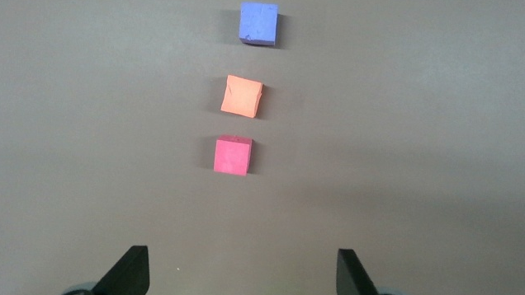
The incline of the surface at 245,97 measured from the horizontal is 2 degrees.
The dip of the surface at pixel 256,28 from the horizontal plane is 1 degree.
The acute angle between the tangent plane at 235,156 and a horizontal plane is 1 degree.
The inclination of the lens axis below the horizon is 79 degrees.
